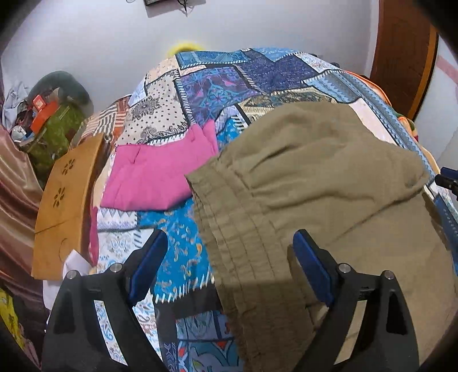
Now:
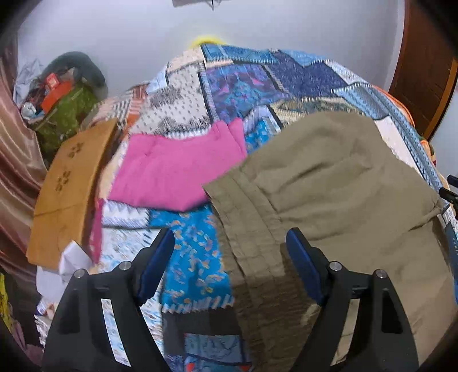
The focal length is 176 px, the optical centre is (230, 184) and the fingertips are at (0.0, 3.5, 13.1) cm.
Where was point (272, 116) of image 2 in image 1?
[240, 114]
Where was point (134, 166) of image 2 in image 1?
[122, 174]
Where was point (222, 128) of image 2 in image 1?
[197, 131]
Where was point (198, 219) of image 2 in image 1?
[180, 215]
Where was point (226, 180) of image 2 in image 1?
[205, 168]
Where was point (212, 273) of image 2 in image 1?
[191, 258]
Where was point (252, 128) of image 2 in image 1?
[222, 127]
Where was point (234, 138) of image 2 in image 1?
[207, 138]
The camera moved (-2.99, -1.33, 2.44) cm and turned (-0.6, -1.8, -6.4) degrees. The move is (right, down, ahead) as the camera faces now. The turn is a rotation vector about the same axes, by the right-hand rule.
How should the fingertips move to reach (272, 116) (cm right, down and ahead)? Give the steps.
In image 1: (240, 114)
Lens distortion: too large to triangulate
Depth by eye ≈ 27.7 cm
Right of the camera ≈ 7.2 cm
Down from the camera ≈ -11.4 cm
From the fingertips = (right, down, depth) − fingertips = (7.2, -11.4, 27.7) − (0.0, 3.5, 13.1) = (7.2, -14.9, 14.6) cm
If I closed now, would that point be between the fingertips? no
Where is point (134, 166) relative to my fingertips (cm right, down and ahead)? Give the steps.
In image 1: (122, 174)
Lens distortion: too large to triangulate
Depth by eye ≈ 30.0 cm
Right of the camera ≈ -18.1 cm
Down from the camera ≈ -3.4 cm
From the fingertips = (right, down, depth) − fingertips = (-18.1, -3.4, 30.0) − (0.0, 3.5, 13.1) = (-18.1, -6.9, 16.9) cm
If I closed now, would that point be between the fingertips? no
